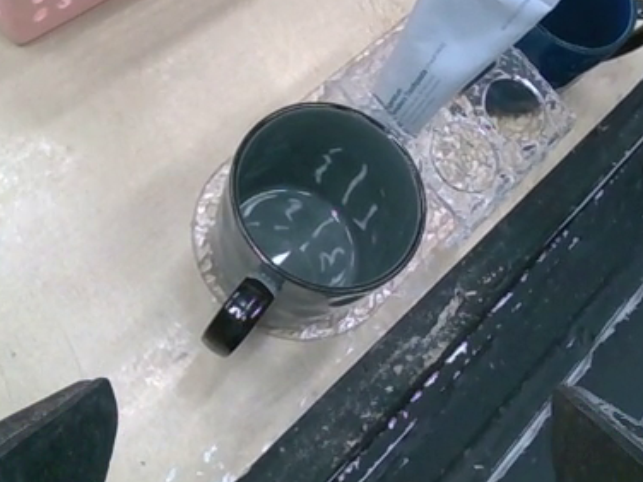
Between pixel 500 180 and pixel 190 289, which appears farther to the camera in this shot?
pixel 500 180

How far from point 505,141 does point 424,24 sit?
0.178m

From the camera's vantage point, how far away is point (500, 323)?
0.430 meters

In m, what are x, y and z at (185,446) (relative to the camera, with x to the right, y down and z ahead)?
(-0.066, 0.101, 0.361)

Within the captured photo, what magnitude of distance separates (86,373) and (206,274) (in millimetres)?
77

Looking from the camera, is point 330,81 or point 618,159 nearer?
point 330,81

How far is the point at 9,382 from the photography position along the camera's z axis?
0.349m

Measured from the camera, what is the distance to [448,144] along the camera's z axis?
0.462 meters

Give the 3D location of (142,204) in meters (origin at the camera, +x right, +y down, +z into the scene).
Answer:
(-0.093, -0.019, 0.397)

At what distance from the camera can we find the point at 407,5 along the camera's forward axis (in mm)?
494

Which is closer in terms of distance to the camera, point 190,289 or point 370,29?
point 190,289

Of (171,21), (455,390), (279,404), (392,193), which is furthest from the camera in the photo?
(171,21)

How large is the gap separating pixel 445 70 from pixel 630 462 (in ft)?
0.836

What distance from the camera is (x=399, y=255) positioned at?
1.087 ft

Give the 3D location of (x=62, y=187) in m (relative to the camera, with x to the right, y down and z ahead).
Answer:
(-0.132, -0.027, 0.388)

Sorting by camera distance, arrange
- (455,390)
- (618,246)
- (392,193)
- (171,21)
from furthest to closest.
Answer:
(618,246) > (171,21) > (455,390) > (392,193)

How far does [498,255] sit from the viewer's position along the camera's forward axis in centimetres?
44.9

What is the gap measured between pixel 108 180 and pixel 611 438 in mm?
333

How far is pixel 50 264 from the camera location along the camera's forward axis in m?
0.373

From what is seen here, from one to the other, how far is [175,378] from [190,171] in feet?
0.373

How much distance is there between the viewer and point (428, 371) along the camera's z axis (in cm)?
40.9

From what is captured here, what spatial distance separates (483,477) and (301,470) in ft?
0.329

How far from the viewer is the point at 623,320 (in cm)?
45.0
